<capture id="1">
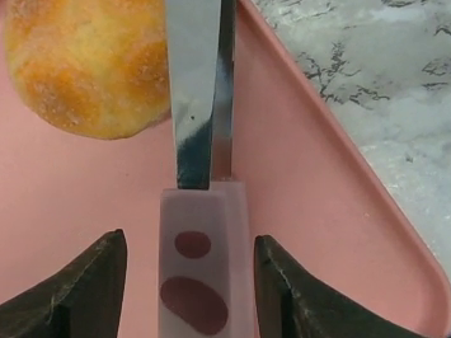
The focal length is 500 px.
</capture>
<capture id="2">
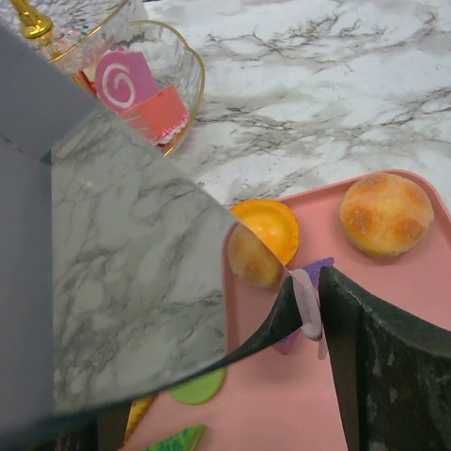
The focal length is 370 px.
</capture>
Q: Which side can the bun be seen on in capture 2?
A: right
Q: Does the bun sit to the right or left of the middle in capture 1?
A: left
